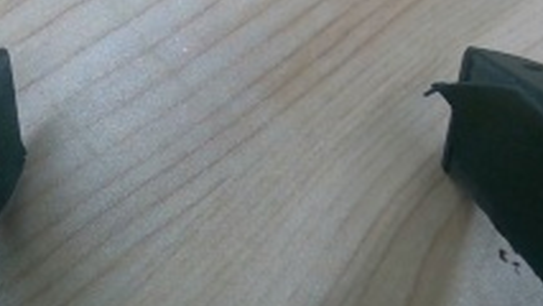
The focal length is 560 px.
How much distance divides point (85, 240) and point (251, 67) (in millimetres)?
47

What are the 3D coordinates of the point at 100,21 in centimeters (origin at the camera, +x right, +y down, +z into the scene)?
(-3.6, -2.8, 11.2)

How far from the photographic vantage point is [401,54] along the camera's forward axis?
0.12 metres

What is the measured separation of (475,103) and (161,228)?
0.189 feet

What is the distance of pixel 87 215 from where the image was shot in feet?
0.33

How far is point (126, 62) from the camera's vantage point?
11.1 centimetres

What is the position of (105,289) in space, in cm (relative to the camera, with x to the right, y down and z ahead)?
(-3.0, 2.4, 9.8)

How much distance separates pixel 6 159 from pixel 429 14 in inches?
3.61

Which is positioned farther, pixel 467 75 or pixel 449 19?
pixel 449 19

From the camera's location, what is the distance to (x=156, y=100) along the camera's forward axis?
0.358ft

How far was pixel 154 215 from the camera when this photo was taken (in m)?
0.10

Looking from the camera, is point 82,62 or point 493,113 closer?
point 493,113

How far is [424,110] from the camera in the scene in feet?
0.38

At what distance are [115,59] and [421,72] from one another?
6.4 centimetres

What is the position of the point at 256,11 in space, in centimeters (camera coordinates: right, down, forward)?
(-0.4, -3.1, 11.8)

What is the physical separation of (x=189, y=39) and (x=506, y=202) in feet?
0.21

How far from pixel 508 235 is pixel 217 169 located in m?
0.05

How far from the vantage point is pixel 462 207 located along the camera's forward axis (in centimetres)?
11.2

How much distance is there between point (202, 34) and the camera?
11.5cm

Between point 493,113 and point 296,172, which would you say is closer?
point 493,113

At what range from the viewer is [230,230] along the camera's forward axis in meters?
0.10
